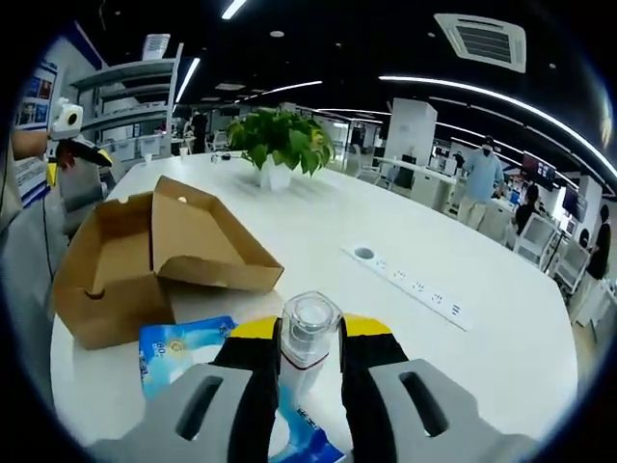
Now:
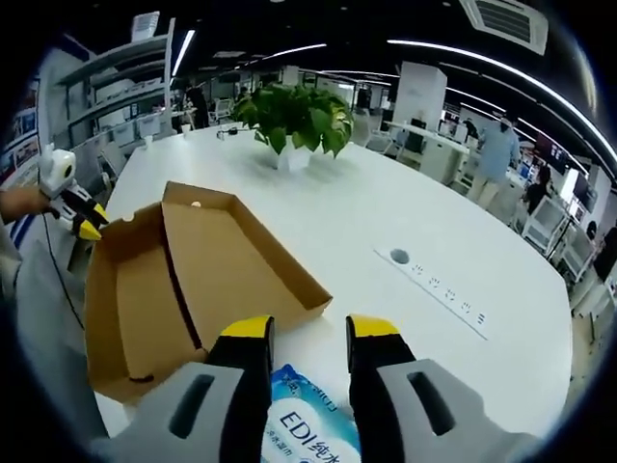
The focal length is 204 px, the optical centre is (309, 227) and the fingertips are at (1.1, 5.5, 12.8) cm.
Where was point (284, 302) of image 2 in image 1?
[244, 272]
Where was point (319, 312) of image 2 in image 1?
[274, 282]
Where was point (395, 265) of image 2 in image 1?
[359, 260]
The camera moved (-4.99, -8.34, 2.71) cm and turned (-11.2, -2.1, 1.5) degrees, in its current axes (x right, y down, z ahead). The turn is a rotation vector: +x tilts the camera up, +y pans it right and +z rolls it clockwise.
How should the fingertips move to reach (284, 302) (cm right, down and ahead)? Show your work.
Match in image 1: (244, 272)
Lens distortion: small
Without the rotation = (244, 272) rotated by (11.2, 2.1, -1.5) degrees = (254, 233)
Disparity in y = 233 - 302 = -69 px
Pixels from centre = 233 - 227 = 6 px
Depth = (focal length × move down - pixels from centre × move ahead) / disparity = (204 × (-8.34) - 6 × 2.71) / (-69) = (-1701.36 - 16.26) / (-69) = -1717.62 / (-69) = 24.9 cm
Right of the camera ≈ -3.2 cm
Down from the camera ≈ 9.6 cm
From the fingertips = (right, down, depth) - fingertips = (-3.2, 9.6, 24.9) - (1.1, 5.5, 12.8) = (-4.3, 4.1, 12.1) cm
Would closing now pinch that exact spot? no
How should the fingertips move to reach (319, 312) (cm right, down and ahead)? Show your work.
Match in image 1: (274, 282)
Lens distortion: small
Without the rotation = (274, 282) rotated by (11.2, 2.1, -1.5) degrees = (284, 241)
Disparity in y = 241 - 312 = -71 px
Pixels from centre = 241 - 227 = 14 px
Depth = (focal length × move down - pixels from centre × move ahead) / disparity = (204 × (-8.34) - 14 × 2.71) / (-71) = (-1701.36 - 37.94) / (-71) = -1739.3 / (-71) = 24.5 cm
Right of the camera ≈ 1.3 cm
Down from the camera ≈ 10.9 cm
From the fingertips = (right, down, depth) - fingertips = (1.3, 10.9, 24.5) - (1.1, 5.5, 12.8) = (0.2, 5.4, 11.7) cm
Would closing now pinch that exact spot? no
